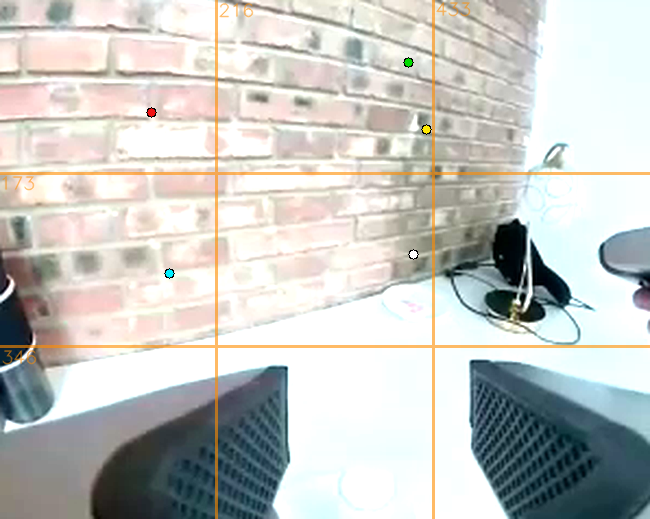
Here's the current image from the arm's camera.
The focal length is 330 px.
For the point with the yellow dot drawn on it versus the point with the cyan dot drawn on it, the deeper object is the point with the yellow dot drawn on it.
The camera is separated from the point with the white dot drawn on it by 78.5cm.
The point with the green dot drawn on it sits 56.0cm from the camera.
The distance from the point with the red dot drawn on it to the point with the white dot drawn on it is 62.1cm.
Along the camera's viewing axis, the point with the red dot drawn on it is 41.0cm out.
